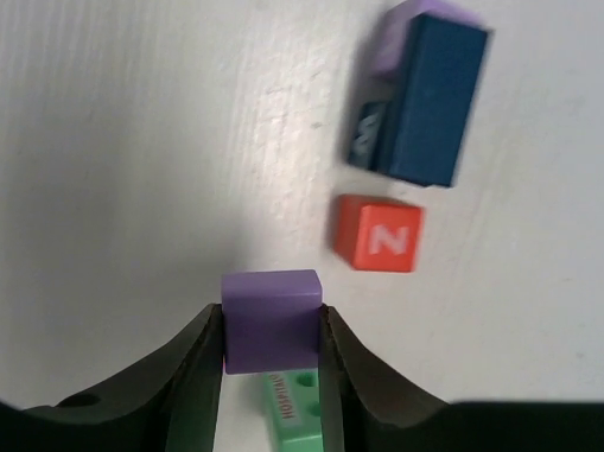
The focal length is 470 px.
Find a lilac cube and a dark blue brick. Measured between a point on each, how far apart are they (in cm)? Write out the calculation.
Lilac cube: pixel (272, 309), depth ≈ 13.9 cm
Dark blue brick: pixel (423, 134), depth ≈ 17.6 cm
Offset across the image ≈ 8.4 cm
Depth offset = 17.6 − 13.9 = 3.7 cm
Straight-line distance = √(offset across the image² + depth offset²) = √(8.4² + 3.7²) = 9.2 cm
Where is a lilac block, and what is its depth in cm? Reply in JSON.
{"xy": [427, 2], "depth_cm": 17.7}
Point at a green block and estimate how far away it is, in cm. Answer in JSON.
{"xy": [290, 392], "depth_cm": 21.5}
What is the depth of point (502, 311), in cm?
26.0
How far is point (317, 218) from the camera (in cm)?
22.3
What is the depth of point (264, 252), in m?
0.22
